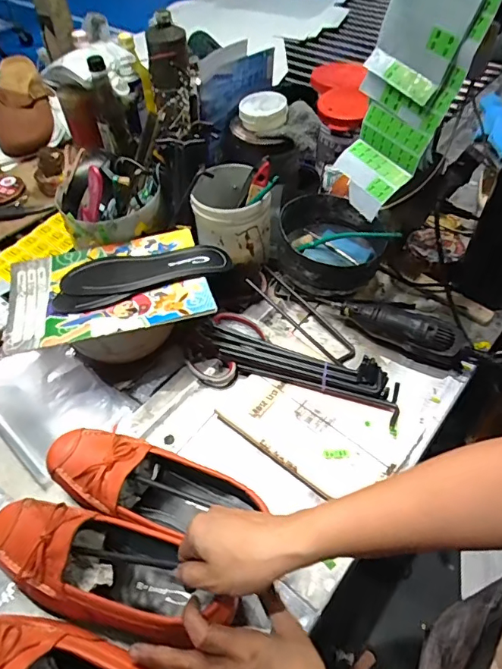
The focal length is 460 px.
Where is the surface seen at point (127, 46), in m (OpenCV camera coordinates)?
(-0.236, -0.547, 0.883)

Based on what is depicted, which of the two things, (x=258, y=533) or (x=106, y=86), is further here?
(x=106, y=86)

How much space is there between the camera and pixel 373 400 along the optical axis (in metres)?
0.567

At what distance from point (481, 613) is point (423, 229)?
0.542 metres

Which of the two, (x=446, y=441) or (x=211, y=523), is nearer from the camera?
(x=211, y=523)

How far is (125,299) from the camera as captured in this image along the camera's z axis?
59.2cm

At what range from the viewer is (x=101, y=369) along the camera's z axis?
0.631 meters

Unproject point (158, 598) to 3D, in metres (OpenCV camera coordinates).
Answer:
(-0.085, 0.243, 0.427)

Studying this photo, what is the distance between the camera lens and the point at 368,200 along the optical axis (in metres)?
0.523

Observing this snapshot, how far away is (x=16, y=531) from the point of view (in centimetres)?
44.7

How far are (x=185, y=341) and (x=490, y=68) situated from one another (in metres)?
1.133

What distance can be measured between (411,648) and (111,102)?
127.5 cm

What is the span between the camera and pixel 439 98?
46.5 cm

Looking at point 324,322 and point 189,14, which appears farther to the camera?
point 189,14

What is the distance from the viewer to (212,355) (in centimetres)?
63.6

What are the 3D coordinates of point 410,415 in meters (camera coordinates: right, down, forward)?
(0.192, 0.097, 0.560)

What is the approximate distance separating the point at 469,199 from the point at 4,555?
0.888 meters

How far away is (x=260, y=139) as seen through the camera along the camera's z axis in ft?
2.162

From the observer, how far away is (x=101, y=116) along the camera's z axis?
860 mm

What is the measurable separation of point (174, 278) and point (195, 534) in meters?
0.348

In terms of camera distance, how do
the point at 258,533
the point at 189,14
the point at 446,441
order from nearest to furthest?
the point at 258,533 → the point at 446,441 → the point at 189,14

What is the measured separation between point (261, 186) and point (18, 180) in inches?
20.17

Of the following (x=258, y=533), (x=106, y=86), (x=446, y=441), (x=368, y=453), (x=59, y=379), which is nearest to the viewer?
(x=258, y=533)
